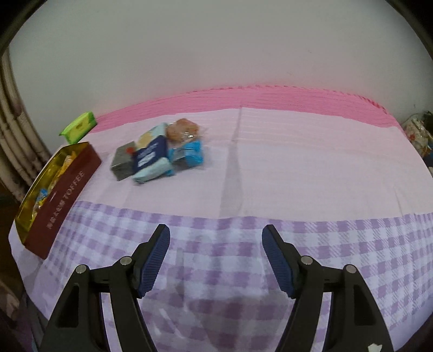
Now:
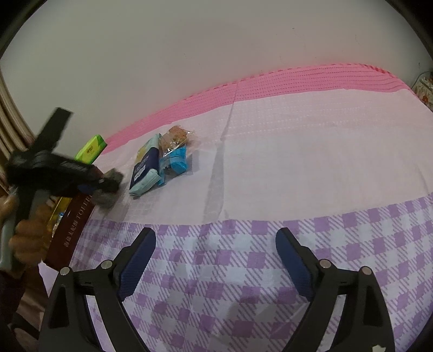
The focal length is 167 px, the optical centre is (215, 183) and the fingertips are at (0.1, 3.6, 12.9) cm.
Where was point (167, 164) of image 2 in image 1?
[182, 155]
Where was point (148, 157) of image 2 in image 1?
[157, 145]
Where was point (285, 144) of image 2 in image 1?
[292, 156]
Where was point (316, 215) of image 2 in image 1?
[318, 220]
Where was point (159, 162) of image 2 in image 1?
[168, 151]
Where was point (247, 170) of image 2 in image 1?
[261, 174]
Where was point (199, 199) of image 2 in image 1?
[215, 194]
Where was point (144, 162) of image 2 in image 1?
[152, 148]
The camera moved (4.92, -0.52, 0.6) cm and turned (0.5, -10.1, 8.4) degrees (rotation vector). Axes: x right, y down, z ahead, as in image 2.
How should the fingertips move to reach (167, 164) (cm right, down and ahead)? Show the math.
Match in image 1: (182, 155)
Lens distortion: small
Corrected for the turn = (182, 155) rotated by (-0.5, 10.1, -8.4) degrees = (208, 160)
Disparity in x = 208 - 167 = 41 px
Pixels from centre = 208 - 215 = -7 px
Depth = (focal length * move right - pixels from centre * move ahead) / disparity = (167 * 4.92 - (-7) * 0.6) / 41 = (821.64 - (-4.2)) / 41 = 825.84 / 41 = 20.1 cm
Right of the camera = (x - centre x) * depth / focal length = (167 - 215) * 20.1 / 167 = -5.8 cm
Down from the camera = (y - centre y) * depth / focal length = (164 - 183) * 20.1 / 167 = -2.3 cm
From the fingertips = (right, down, depth) - fingertips = (-5.8, -2.3, 20.1) - (0.1, 3.6, 12.9) = (-5.9, -5.9, 7.2) cm
Would the fingertips close on that exact spot? no
